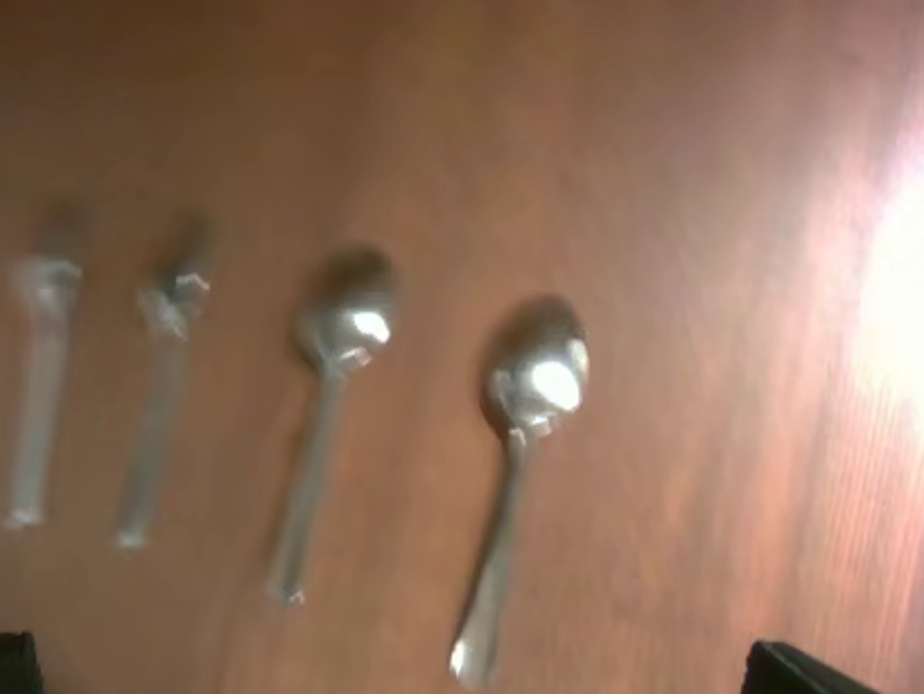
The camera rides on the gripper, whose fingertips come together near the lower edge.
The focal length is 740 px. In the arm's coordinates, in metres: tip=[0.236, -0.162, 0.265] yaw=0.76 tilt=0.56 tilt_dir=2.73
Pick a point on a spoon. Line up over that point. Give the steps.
Spoon: pixel (538, 360)
Going straight down, the gripper lands at: (520, 524)
Offset right in the picture ≈ 0.009 m
Offset up in the picture ≈ 0.081 m
Picture right, in the arm's axes = (cos(yaw), sin(yaw)) = (cos(0.76), sin(0.76)) = (0.725, 0.689)
Picture up, in the arm's axes = (-sin(yaw), cos(yaw)) = (-0.689, 0.725)
Move = offset right · picture right + offset up · picture up = 0.009 · (0.725, 0.689) + 0.081 · (-0.689, 0.725) = (-0.049, 0.065) m
Goal = tip + move = (0.236, -0.162) + (-0.049, 0.065) = (0.187, -0.097) m
Distance to move = √((-0.049)² + 0.065²) = 0.081 m
Already lined up (within 0.02 m)? 0.081 ≥ 0.02, so no
